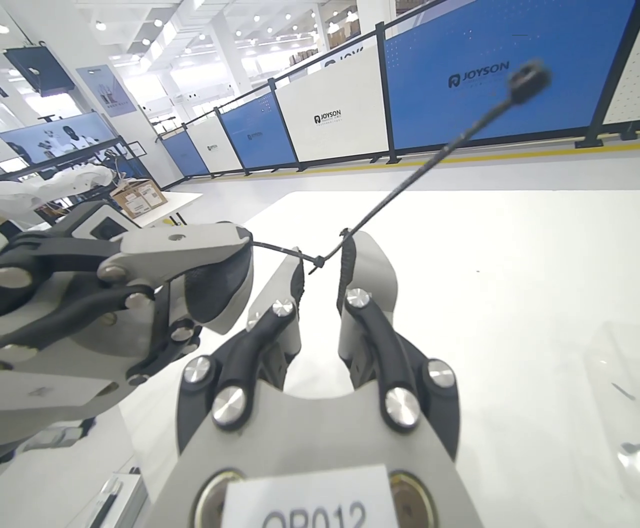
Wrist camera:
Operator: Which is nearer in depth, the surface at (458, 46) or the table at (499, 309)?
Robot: Closer: the table at (499, 309)
